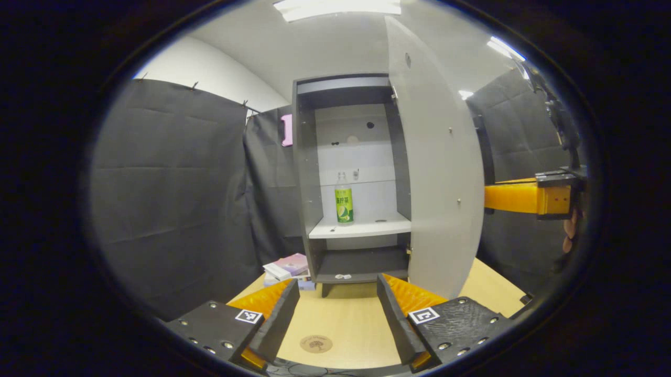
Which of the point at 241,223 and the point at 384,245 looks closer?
the point at 384,245

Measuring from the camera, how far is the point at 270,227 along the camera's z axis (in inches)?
46.56

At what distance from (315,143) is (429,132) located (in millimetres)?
574

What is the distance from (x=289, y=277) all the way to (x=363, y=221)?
1.513 ft

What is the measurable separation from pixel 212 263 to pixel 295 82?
4.071 feet

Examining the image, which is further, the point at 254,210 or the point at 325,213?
the point at 254,210

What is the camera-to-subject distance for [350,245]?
833 mm

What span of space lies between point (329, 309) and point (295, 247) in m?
0.712

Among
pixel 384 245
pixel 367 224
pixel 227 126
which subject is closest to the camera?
pixel 367 224

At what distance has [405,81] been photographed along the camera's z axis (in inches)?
14.15

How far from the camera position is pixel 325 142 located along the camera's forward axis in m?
0.819

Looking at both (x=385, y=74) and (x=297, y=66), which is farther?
(x=297, y=66)

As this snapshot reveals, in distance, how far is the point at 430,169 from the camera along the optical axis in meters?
0.349

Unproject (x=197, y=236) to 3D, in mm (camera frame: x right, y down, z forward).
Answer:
(-848, 321, 741)

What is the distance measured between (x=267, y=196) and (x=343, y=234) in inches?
32.64

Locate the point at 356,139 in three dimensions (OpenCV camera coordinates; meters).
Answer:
(0.108, -0.295, 0.800)

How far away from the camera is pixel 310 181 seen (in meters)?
0.653

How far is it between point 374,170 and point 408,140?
1.121ft

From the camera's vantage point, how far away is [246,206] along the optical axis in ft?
3.810

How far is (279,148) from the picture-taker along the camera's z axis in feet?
4.007

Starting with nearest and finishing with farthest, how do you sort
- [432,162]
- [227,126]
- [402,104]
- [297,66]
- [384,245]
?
[432,162] < [402,104] < [384,245] < [227,126] < [297,66]

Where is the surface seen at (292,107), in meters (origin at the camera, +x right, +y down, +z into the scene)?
(-0.151, -0.341, 0.516)

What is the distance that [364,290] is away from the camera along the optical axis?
0.624 meters
